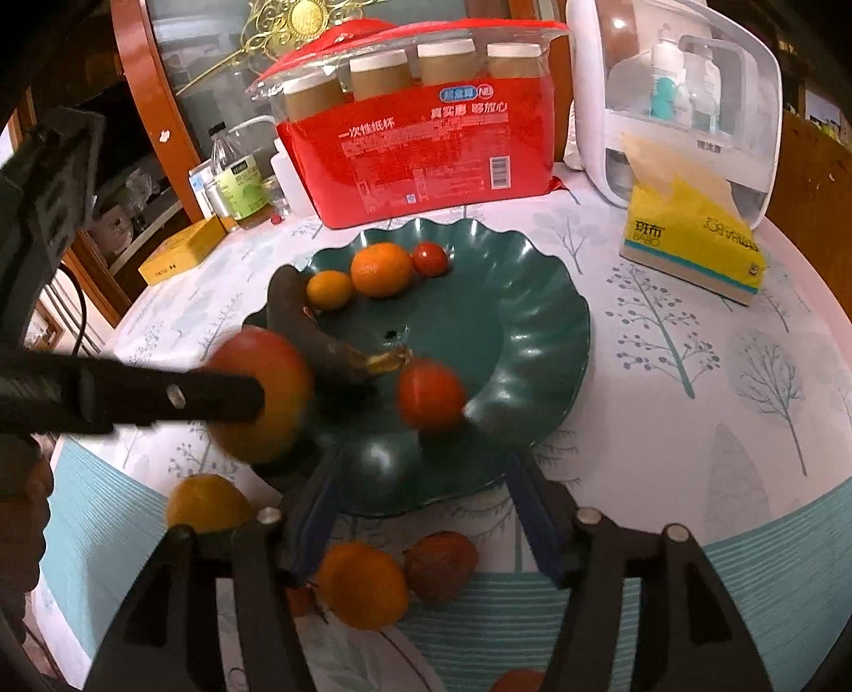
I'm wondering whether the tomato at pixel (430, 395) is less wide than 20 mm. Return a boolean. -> False
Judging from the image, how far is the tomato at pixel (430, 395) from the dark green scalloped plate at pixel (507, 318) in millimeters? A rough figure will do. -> 92
